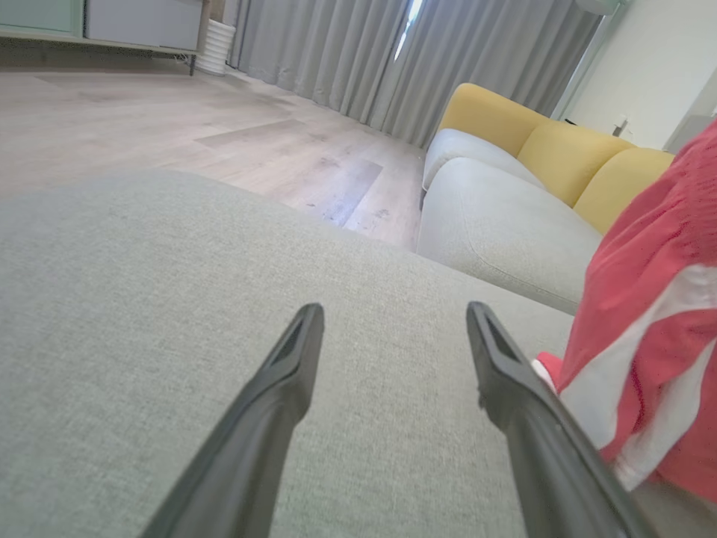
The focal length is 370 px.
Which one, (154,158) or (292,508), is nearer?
(292,508)

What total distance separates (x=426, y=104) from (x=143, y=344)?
3.625 m

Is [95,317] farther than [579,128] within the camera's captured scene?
No

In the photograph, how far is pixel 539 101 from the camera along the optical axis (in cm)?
318.5

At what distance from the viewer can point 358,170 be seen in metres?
2.075

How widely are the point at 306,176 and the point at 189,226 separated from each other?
1418 millimetres

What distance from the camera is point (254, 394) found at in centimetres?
7.3

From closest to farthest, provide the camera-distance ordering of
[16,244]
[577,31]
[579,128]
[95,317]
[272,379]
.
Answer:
[272,379] < [95,317] < [16,244] < [579,128] < [577,31]

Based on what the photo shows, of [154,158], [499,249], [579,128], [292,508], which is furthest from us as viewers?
[579,128]

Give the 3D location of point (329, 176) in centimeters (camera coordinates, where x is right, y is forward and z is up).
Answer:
(-13.5, 179.9, 44.3)

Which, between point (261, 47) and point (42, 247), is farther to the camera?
point (261, 47)

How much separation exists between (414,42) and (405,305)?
139.76 inches

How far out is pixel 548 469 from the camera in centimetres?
5.8

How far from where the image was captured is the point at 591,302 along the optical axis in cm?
17.5

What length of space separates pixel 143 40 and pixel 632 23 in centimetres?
305.8

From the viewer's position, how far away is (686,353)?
14.3cm

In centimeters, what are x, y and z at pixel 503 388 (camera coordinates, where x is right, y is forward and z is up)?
(3.2, 7.7, -2.6)

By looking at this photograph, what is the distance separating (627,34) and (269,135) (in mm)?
2484

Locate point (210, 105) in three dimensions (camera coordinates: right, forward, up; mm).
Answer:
(-822, 2133, 909)

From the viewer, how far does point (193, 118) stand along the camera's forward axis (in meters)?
1.839

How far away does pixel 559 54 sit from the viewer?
3001 mm

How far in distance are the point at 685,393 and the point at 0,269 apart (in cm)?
38.0

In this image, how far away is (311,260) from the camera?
1.065 feet
